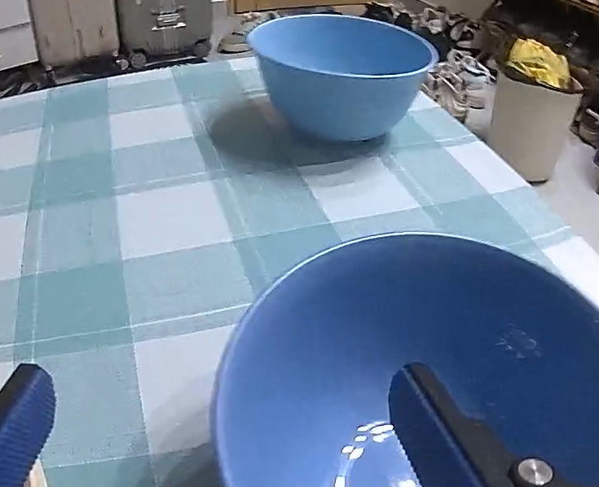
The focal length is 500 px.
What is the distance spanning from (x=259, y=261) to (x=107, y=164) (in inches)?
7.01

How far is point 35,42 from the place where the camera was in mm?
1471

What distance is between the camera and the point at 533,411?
0.21 metres

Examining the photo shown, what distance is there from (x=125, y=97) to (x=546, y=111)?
100.8 centimetres

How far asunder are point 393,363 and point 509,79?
43.64 inches

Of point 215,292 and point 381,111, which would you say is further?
point 381,111

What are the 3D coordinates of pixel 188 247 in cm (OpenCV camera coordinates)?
(-7.6, 0.3, 33.6)

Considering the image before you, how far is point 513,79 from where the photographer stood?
3.610ft

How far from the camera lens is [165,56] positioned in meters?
1.71

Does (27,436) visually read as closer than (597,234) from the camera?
Yes

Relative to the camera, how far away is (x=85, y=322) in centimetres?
28.0

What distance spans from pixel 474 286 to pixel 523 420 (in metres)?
0.07

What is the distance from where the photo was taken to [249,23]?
180.6 centimetres

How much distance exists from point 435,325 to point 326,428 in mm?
68

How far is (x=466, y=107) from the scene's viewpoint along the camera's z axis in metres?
1.45

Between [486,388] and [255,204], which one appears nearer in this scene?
[486,388]

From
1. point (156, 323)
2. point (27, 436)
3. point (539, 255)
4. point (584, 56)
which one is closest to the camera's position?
point (27, 436)

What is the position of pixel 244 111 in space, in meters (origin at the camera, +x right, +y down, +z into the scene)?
(-0.054, -0.134, 0.494)

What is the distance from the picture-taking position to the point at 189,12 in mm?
1637

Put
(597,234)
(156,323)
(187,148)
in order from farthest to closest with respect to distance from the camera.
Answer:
1. (597,234)
2. (187,148)
3. (156,323)

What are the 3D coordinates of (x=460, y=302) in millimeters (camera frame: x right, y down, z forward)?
(74, 27, 221)

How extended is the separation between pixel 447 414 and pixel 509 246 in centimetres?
29.9

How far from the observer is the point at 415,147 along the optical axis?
45.8 cm
